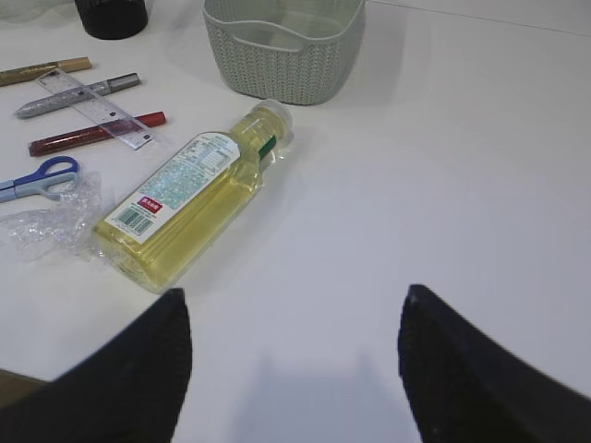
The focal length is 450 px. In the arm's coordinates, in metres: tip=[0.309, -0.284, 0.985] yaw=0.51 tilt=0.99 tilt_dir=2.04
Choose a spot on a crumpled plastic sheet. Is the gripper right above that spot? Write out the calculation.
Crumpled plastic sheet: at (51, 222)
Where the gripper would land: (268, 417)
Gap right in the image ≈ -0.177 m
Gap up in the image ≈ 0.143 m
Image right, in the arm's axes = (cos(yaw), sin(yaw)) = (cos(0.51), sin(0.51)) = (0.873, 0.488)
Image up, in the arm's axes = (-sin(yaw), cos(yaw)) = (-0.488, 0.873)
Move = gap right × image right + gap up × image up = -0.177 × (0.873, 0.488) + 0.143 × (-0.488, 0.873) = (-0.224, 0.038) m
Target = tip + move = (0.309, -0.284) + (-0.224, 0.038) = (0.085, -0.246) m
Distance to move = √((-0.224)² + 0.038²) = 0.227 m
Lined up (within 0.02 m)? 0.227 ≥ 0.02, so no
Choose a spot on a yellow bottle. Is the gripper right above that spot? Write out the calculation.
Yellow bottle: at (189, 197)
Where the gripper would land: (268, 417)
Gap right in the image ≈ -0.064 m
Gap up in the image ≈ 0.147 m
Image right, in the arm's axes = (cos(yaw), sin(yaw)) = (cos(0.51), sin(0.51)) = (0.873, 0.488)
Image up, in the arm's axes = (-sin(yaw), cos(yaw)) = (-0.488, 0.873)
Move = gap right × image right + gap up × image up = -0.064 × (0.873, 0.488) + 0.147 × (-0.488, 0.873) = (-0.128, 0.097) m
Target = tip + move = (0.309, -0.284) + (-0.128, 0.097) = (0.181, -0.187) m
Distance to move = √((-0.128)² + 0.097²) = 0.161 m
Lined up (within 0.02 m)? 0.161 ≥ 0.02, so no
